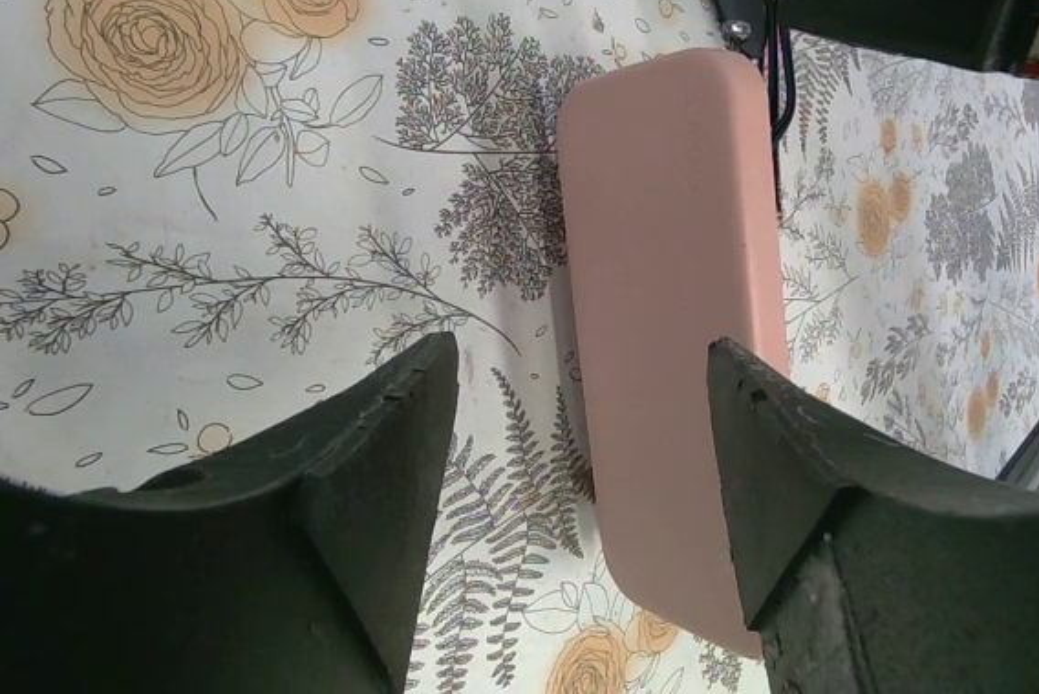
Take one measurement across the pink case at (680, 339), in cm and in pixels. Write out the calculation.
Physical span: about 16.0 cm
Edge pixels: (657, 58), (705, 638)
Span in pixels = sqrt((705 - 657)^2 + (638 - 58)^2) = 582 px
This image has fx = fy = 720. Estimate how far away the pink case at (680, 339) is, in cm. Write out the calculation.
Distance = focal length * physical span / span in pixels = 720 * 16.0 / 582 = 19.8 cm
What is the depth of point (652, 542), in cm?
21.1
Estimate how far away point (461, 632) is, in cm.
21.2
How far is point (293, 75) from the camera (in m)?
0.180
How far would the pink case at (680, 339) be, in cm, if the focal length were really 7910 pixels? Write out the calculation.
Distance = focal length * physical span / span in pixels = 7910 * 16.0 / 582 = 217.5 cm
